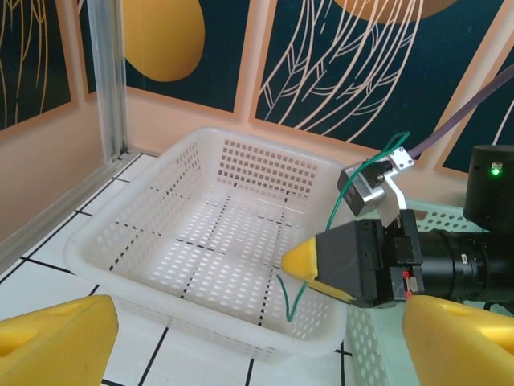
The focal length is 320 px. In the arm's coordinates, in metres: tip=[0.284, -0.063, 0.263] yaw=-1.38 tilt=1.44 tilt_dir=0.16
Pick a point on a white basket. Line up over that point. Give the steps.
White basket: at (188, 245)
Where the gripper would land: below the image
Gap right in the image ~ -0.050 m
Gap up in the image ~ 0.274 m
Image right, in the arm's axes = (cos(yaw), sin(yaw)) = (cos(-1.38), sin(-1.38)) = (0.190, -0.982)
Image up, in the arm's axes = (-sin(yaw), cos(yaw)) = (0.982, 0.190)
Move = gap right * image right + gap up * image up = -0.050 * (0.190, -0.982) + 0.274 * (0.982, 0.190) = (0.260, 0.101) m
Target = tip + move = (0.284, -0.063) + (0.260, 0.101) = (0.544, 0.038) m
Length of the move = sqrt(0.260**2 + 0.101**2) = 0.279 m
Lined up before the move (within 0.02 m)? 0.279 >= 0.02, so no
